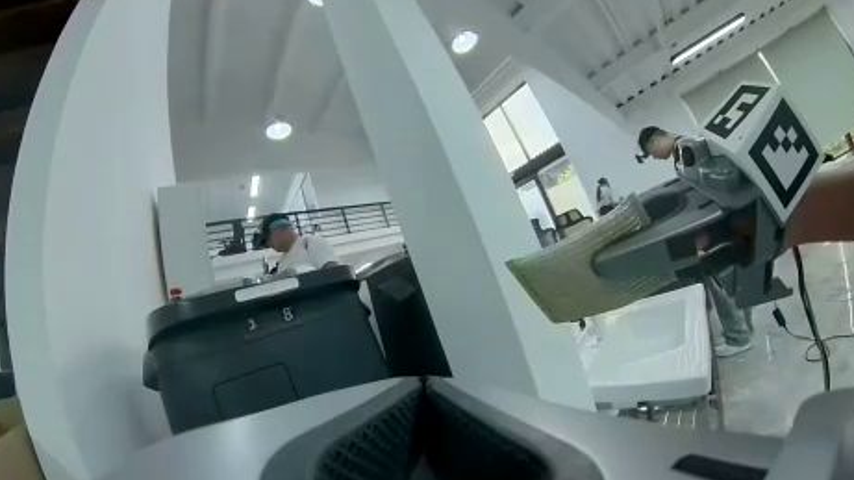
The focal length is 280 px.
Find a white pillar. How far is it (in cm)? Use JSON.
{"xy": [425, 180], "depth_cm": 65.8}
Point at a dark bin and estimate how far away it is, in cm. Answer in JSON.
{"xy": [265, 347], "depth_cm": 53.6}
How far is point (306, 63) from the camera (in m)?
2.940
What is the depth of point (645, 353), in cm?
65.1
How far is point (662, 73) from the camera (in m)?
3.205
